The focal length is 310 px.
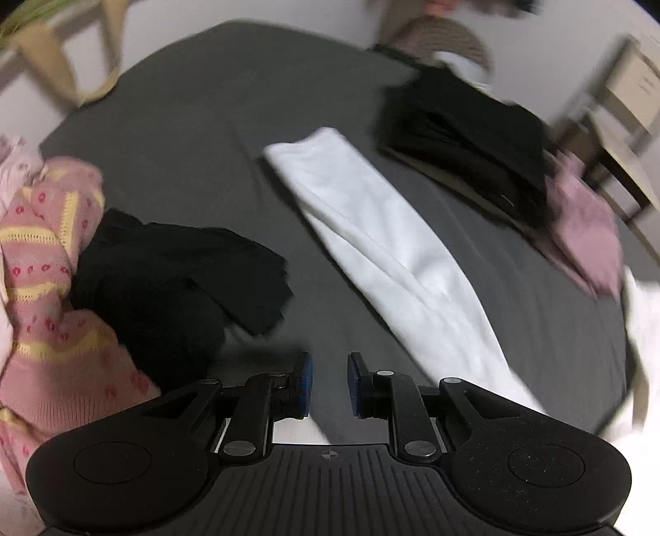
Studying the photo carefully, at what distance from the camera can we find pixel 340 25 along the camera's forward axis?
0.794 metres

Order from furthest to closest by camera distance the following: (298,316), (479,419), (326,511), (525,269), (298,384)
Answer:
(525,269) > (298,316) > (298,384) > (479,419) > (326,511)

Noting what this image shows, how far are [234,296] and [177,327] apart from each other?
1.84 inches

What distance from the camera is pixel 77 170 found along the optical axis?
173 millimetres

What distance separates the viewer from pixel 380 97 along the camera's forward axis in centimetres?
35.9

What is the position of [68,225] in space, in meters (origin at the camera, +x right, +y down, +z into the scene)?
(-0.179, -0.041, 0.155)

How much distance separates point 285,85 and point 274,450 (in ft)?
1.344

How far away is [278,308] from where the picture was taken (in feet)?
0.749

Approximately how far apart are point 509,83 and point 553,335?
5.063 feet

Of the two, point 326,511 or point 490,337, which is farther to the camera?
point 490,337

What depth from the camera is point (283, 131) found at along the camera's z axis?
305 millimetres

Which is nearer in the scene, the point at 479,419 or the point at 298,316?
the point at 479,419

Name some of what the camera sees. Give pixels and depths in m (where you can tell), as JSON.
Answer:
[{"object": "pink patterned knit", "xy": [41, 289]}, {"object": "loose black garment", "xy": [177, 280], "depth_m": 0.191}, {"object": "dark grey bed sheet", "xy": [215, 124], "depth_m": 0.296}]

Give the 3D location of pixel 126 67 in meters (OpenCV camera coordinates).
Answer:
(-0.300, -0.326, 0.299)

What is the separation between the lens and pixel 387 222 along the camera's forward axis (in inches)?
10.66

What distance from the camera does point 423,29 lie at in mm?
1006

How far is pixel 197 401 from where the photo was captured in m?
0.077

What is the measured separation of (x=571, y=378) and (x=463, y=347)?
6.49 inches
